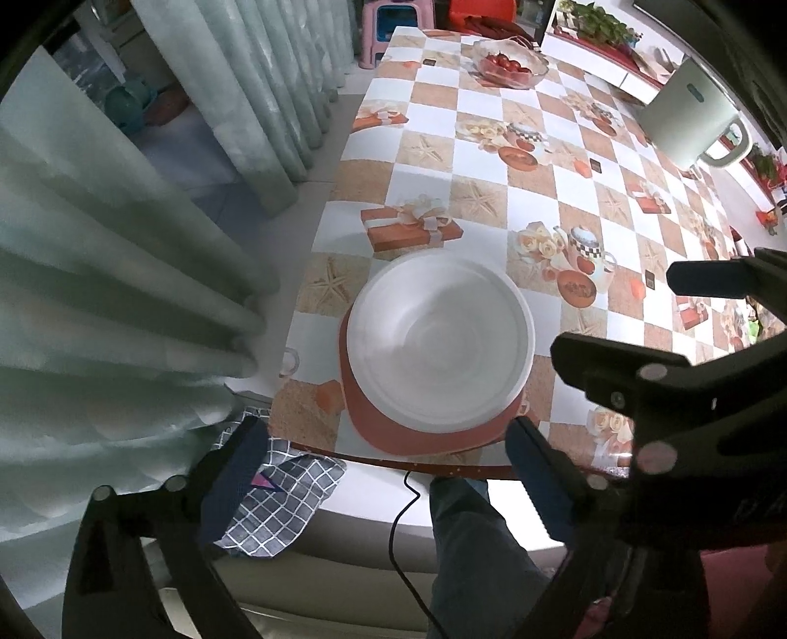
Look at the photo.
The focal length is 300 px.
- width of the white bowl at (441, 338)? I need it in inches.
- 5.2 inches
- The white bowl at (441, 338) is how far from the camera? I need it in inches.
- 9.6 inches
